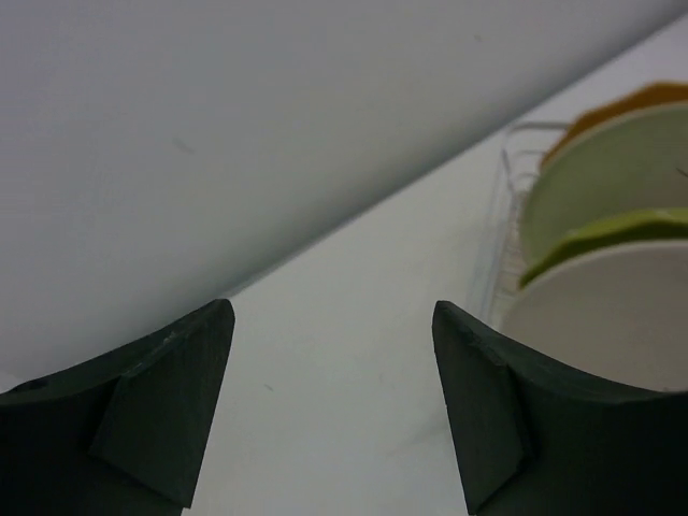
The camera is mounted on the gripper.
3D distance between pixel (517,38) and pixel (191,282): 55.7 centimetres
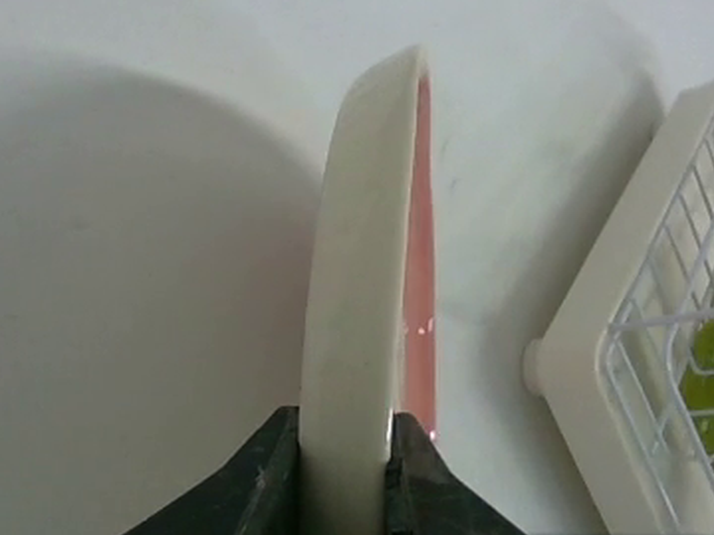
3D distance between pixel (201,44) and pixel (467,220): 15.0 centimetres
